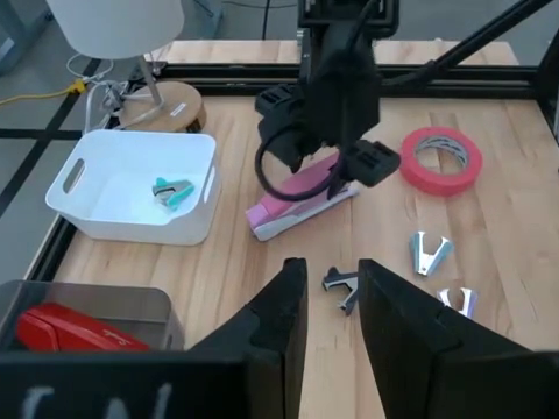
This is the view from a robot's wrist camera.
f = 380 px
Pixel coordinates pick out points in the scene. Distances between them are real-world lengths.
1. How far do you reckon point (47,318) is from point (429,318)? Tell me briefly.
distance from point (47,318) to point (429,318) is roughly 17.6 inches
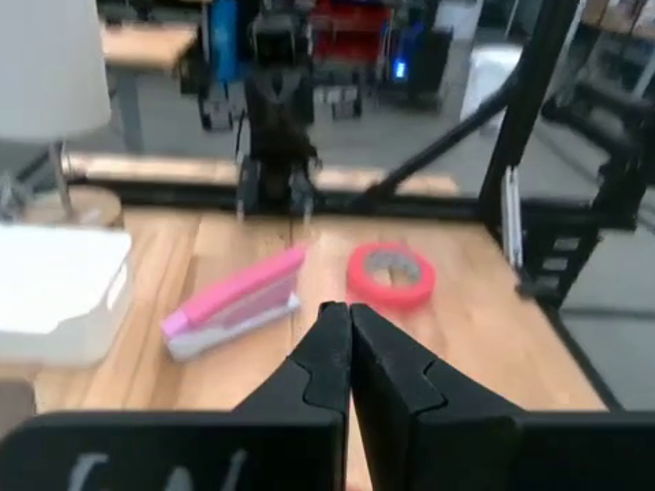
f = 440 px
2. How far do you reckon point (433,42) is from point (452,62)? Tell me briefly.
distance from point (433,42) to point (452,62) is roughly 16.4 inches
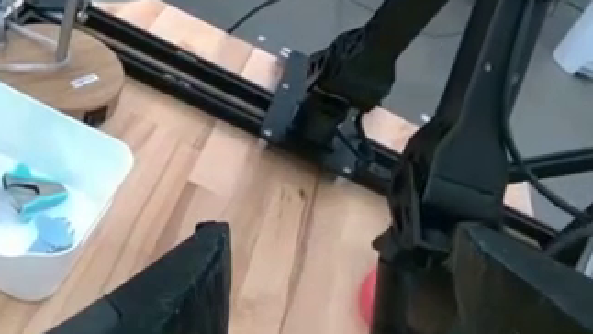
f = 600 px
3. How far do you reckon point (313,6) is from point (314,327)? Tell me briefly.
distance from point (313,6) to point (314,327) is roughly 99.0 inches
